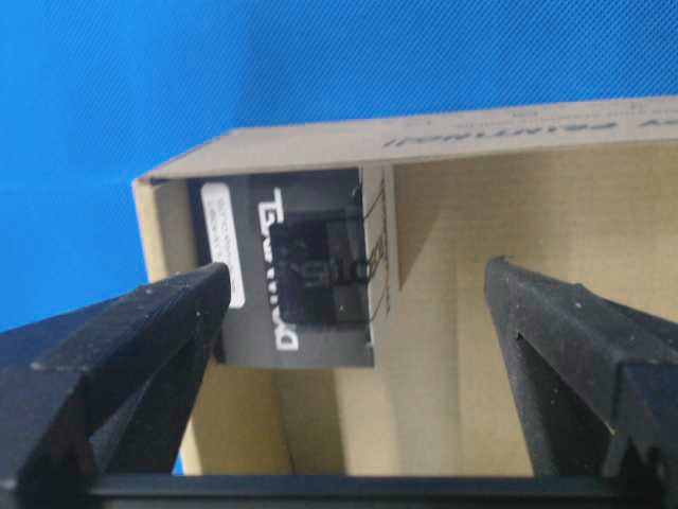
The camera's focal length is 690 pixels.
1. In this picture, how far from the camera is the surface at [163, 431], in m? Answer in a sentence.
The surface at [163, 431] lies at roughly 0.123 m from the camera.
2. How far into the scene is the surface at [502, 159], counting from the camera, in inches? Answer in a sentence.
The surface at [502, 159] appears at a camera distance of 8.3 in.
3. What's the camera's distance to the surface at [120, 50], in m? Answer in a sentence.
The distance between the lens and the surface at [120, 50] is 0.230 m.
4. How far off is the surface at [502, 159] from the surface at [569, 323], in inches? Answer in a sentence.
In the real scene, the surface at [569, 323] and the surface at [502, 159] are separated by 4.3 in, point to point.
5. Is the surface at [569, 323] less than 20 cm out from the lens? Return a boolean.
true
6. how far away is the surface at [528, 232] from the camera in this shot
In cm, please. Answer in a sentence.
The estimated depth of the surface at [528, 232] from the camera is 21.9 cm.
